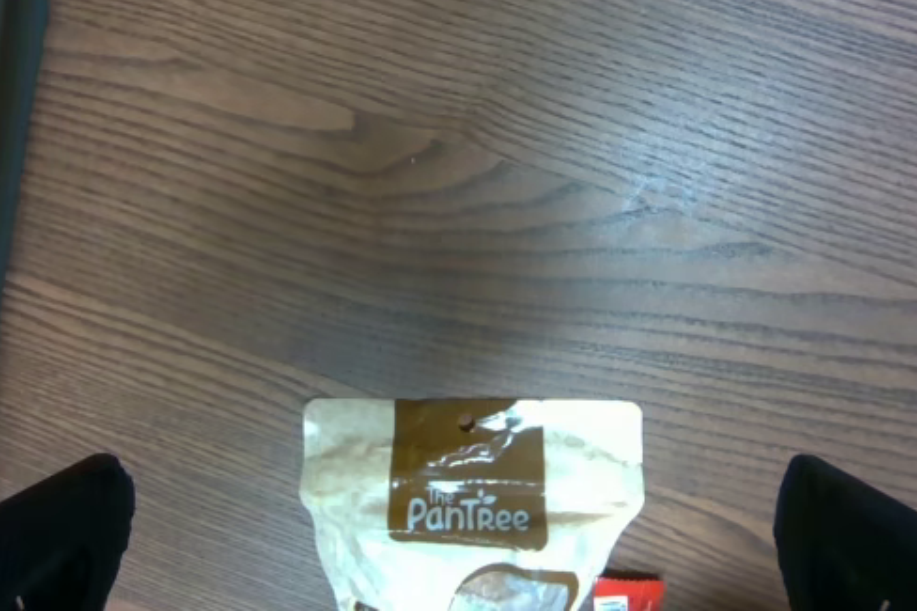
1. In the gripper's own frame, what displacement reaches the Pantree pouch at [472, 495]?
1.3 centimetres to the right / 13.6 centimetres down / 13.0 centimetres forward.
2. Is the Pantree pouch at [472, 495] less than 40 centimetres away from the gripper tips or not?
Yep.
